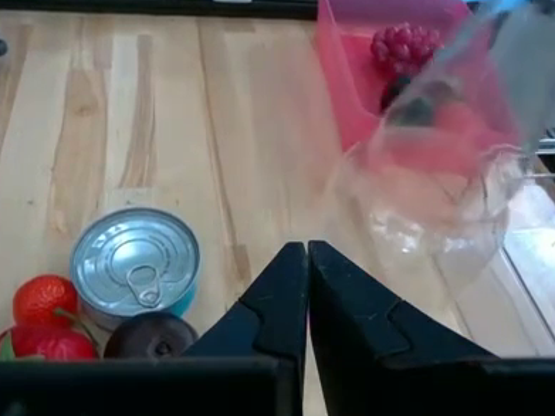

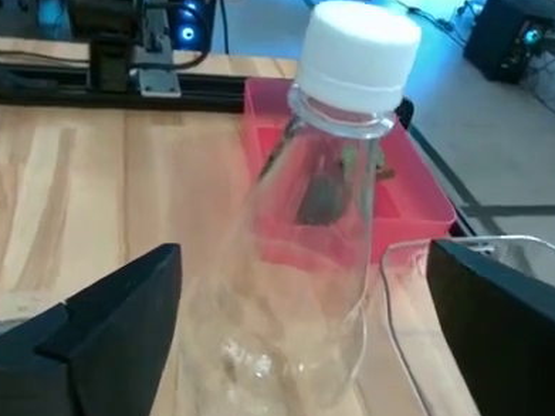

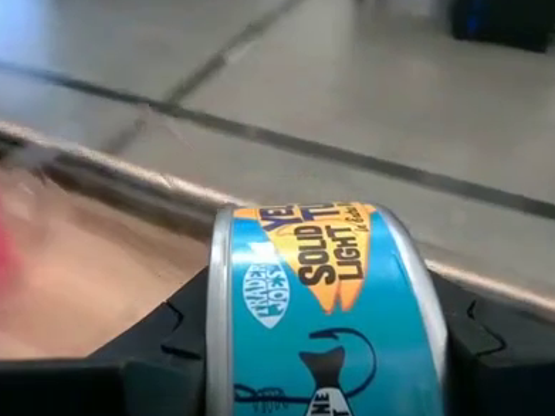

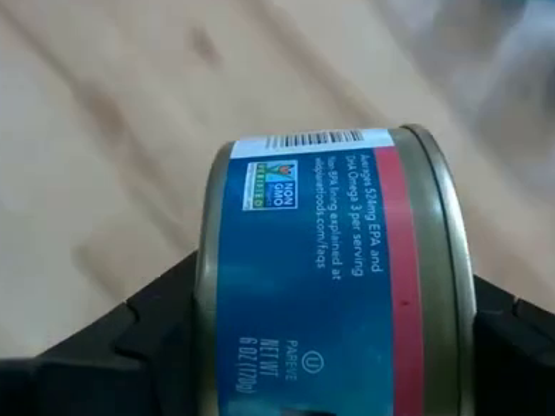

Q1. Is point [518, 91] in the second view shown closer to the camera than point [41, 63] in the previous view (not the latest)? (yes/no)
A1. no

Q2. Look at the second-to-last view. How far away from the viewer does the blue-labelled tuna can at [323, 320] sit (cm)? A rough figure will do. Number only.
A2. 7

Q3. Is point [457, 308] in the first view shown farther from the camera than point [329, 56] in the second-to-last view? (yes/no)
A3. no

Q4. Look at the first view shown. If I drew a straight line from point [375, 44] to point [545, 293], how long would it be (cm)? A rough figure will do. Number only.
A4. 32

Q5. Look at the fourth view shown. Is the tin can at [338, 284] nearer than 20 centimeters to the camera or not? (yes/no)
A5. yes

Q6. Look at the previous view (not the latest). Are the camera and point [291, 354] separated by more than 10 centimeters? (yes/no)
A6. no

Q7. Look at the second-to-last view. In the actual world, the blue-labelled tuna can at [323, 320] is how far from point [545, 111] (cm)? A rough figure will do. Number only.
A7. 216

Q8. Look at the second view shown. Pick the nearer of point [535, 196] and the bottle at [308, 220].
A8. bottle at [308, 220]

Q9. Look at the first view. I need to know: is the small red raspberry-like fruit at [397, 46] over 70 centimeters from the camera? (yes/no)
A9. no

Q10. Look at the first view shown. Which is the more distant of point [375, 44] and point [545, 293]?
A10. point [375, 44]

